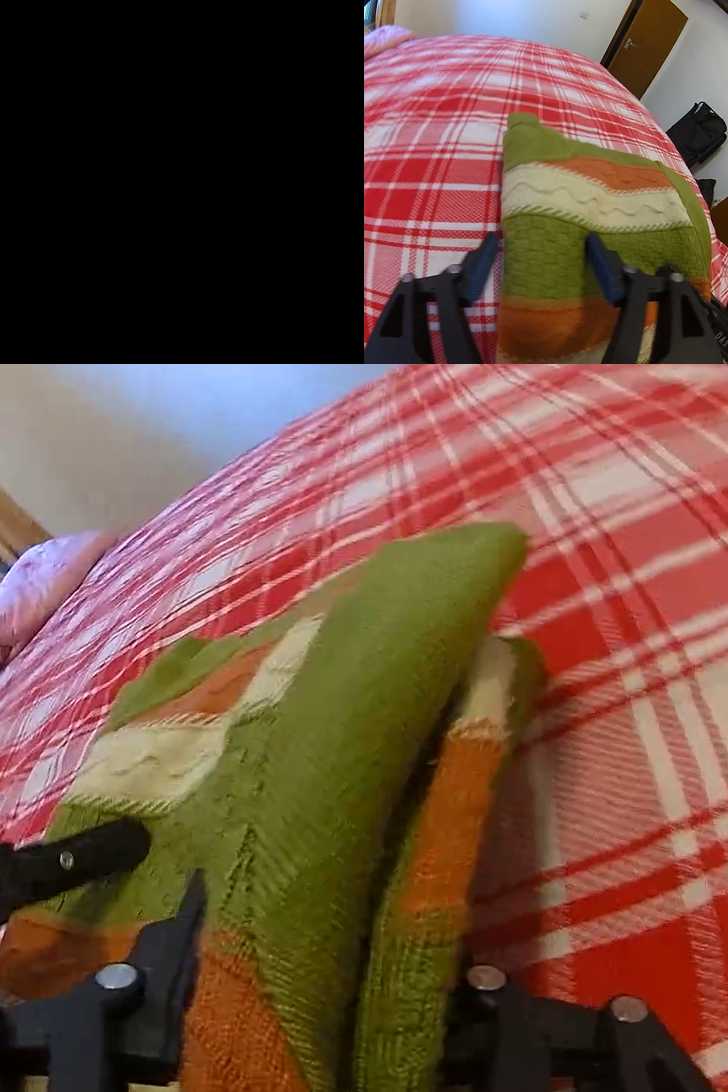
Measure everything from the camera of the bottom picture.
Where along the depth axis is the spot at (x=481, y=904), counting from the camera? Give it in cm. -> 12.8
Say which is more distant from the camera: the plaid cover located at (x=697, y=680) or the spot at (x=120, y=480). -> spot at (x=120, y=480)
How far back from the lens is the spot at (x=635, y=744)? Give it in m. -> 0.134
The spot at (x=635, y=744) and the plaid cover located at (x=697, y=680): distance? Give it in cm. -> 3.2
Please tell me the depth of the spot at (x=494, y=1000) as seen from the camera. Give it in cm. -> 7.2
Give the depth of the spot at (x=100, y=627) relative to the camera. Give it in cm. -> 63.5
